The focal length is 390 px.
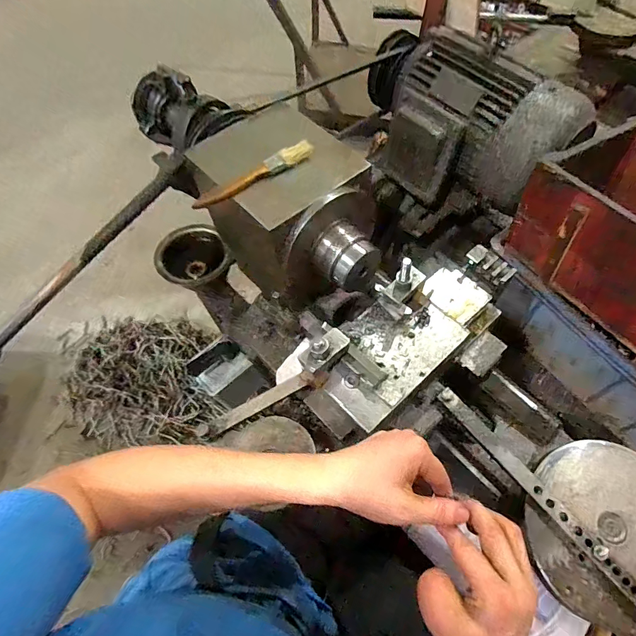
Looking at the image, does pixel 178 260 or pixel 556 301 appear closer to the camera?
pixel 556 301

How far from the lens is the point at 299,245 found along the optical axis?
1.575 ft

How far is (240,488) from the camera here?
31.5 centimetres

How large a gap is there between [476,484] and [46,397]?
1569 mm

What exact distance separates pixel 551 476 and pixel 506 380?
0.132 meters

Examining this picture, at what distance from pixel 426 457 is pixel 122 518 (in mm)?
240

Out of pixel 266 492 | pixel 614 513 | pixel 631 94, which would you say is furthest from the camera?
pixel 631 94

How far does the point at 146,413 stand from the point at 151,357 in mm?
195

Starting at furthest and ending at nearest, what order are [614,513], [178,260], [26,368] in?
[26,368], [178,260], [614,513]

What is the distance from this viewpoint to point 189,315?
1.682 m

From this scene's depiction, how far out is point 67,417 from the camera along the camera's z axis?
1.529 m

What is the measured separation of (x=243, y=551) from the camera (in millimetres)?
514

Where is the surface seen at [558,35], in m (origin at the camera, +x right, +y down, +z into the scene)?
(0.687, -0.795, 1.080)

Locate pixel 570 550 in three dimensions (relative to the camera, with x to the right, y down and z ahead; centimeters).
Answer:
(27.5, 25.3, 38.1)

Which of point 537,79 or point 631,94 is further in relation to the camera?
point 631,94

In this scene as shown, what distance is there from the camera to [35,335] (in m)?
1.671

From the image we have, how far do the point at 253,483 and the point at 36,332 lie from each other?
1.682 meters

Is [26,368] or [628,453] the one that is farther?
[26,368]

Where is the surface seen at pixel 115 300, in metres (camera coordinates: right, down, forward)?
(-0.787, -0.060, 1.717)

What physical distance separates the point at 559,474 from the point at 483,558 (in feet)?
0.716

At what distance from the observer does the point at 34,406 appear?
5.050 feet

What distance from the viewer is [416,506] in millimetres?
287

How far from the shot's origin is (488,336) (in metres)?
0.526
